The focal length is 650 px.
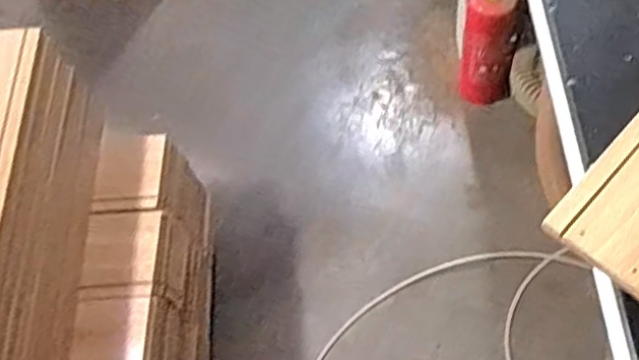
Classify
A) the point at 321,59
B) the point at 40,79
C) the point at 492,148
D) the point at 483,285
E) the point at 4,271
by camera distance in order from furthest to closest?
the point at 321,59
the point at 492,148
the point at 483,285
the point at 40,79
the point at 4,271

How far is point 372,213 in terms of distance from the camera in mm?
1721

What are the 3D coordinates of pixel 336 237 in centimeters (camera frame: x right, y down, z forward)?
(5.2, 14.9, 169.6)

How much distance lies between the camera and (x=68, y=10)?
210.6 centimetres

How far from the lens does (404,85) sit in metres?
1.868

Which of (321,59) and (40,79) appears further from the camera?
(321,59)

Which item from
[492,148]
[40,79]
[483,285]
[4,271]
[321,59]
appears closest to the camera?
[4,271]

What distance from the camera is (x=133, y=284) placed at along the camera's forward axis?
1.191 meters

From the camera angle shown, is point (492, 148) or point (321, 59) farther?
point (321, 59)

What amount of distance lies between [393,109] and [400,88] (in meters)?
0.071

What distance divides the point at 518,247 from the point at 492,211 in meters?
0.124

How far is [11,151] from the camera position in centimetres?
109.6

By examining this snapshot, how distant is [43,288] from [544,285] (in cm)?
105.3

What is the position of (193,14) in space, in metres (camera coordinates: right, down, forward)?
(-0.373, -0.508, 2.122)

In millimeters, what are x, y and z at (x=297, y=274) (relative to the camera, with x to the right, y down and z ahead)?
(-49, 238, 1666)

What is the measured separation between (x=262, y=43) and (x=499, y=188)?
872 millimetres

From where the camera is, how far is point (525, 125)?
168.3cm

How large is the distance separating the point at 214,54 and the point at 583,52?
1431 millimetres

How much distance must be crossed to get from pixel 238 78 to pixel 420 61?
0.550 m

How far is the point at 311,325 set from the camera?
5.199 feet

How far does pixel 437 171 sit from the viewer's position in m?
1.746

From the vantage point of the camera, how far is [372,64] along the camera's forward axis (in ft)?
6.320

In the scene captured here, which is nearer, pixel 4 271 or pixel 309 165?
pixel 4 271
